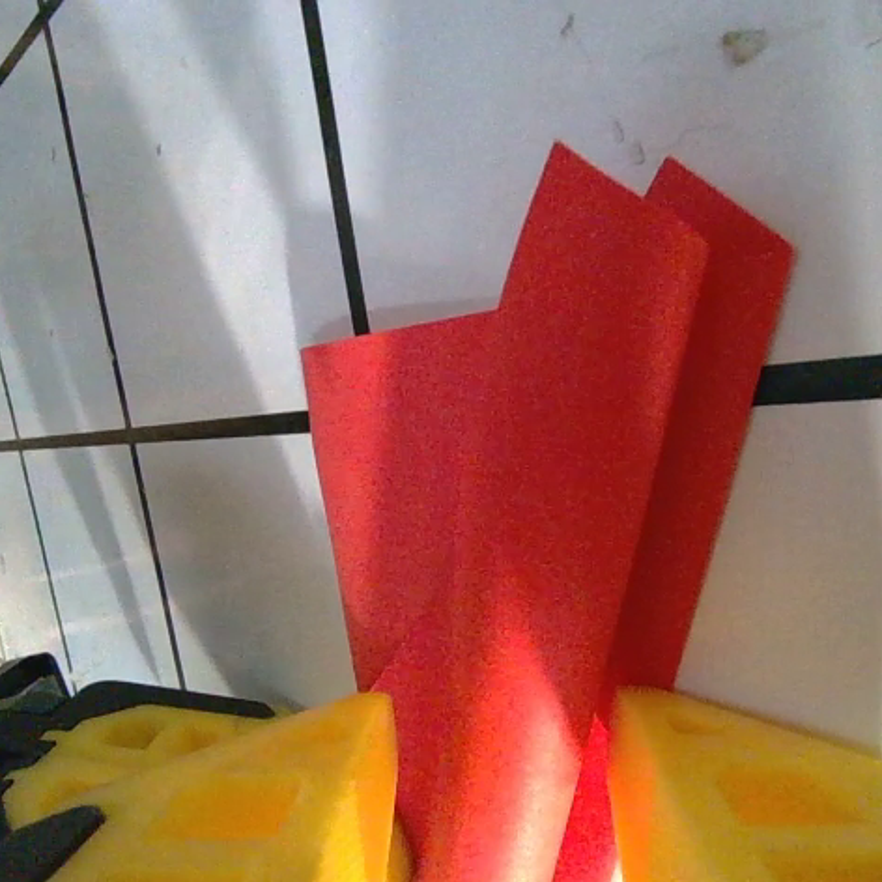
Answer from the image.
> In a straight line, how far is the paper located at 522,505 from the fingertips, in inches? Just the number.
1.2
